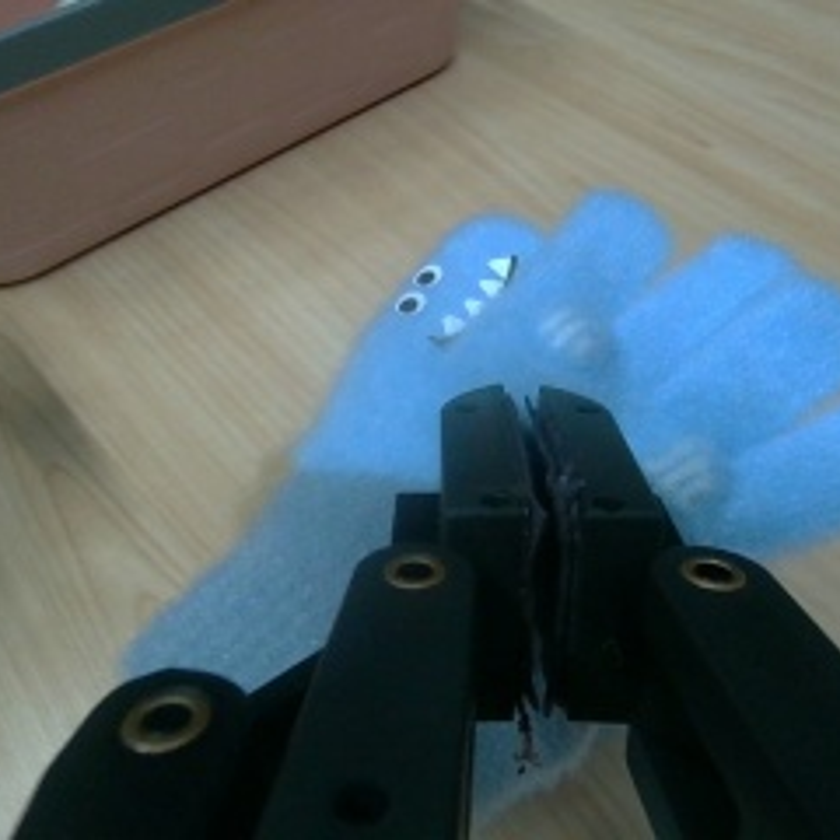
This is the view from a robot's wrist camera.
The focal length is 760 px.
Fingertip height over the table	11.0cm
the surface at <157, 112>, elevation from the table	4.5cm
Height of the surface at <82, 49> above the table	7.8cm
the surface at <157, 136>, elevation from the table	3.6cm
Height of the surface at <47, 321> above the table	0.0cm
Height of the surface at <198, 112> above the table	3.8cm
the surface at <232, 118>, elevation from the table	2.9cm
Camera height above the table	20.7cm
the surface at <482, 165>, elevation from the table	0.0cm
